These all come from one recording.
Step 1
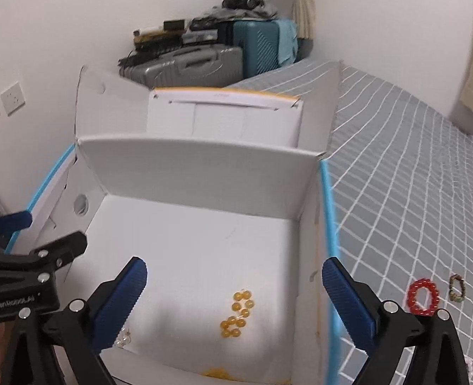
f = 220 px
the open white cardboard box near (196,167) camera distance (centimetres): 26
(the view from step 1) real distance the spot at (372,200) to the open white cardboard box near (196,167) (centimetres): 31
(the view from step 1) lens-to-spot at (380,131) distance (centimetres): 56
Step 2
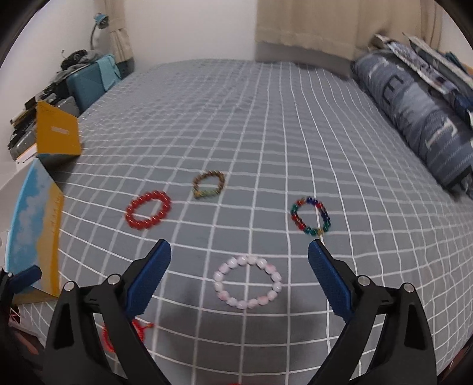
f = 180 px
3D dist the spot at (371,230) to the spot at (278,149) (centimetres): 24
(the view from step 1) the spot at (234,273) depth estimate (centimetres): 25
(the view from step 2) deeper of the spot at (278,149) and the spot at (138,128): spot at (138,128)
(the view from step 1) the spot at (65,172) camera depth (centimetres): 23
